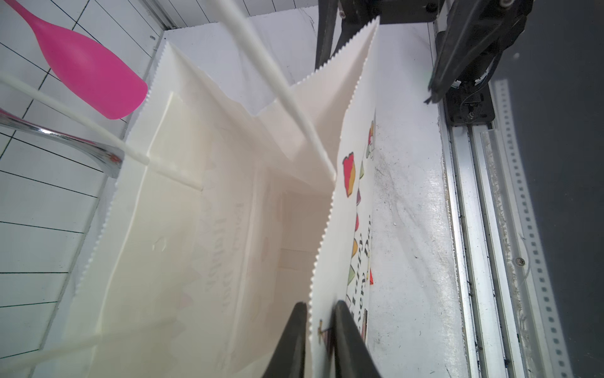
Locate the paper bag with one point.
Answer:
(202,228)

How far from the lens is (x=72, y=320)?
92mm

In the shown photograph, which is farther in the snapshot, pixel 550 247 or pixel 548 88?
pixel 548 88

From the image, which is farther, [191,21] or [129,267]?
[191,21]

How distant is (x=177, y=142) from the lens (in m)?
0.14

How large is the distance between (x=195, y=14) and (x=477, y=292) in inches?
34.34

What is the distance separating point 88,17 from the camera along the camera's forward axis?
1.509ft

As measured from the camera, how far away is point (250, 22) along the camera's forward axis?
1.744 feet

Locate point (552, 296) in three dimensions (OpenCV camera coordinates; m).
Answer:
(0.302, 0.126, 0.267)

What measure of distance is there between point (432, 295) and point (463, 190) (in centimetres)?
15.4

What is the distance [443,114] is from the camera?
1.209 ft

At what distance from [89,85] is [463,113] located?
558mm

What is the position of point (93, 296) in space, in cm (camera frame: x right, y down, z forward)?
(-10.4, 4.7, 10.0)

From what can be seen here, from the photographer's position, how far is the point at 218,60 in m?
0.51

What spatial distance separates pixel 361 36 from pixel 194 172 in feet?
0.44

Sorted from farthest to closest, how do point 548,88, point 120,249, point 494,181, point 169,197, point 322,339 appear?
point 548,88, point 494,181, point 169,197, point 120,249, point 322,339

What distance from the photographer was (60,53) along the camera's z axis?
0.868 ft

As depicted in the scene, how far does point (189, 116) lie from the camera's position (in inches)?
5.53
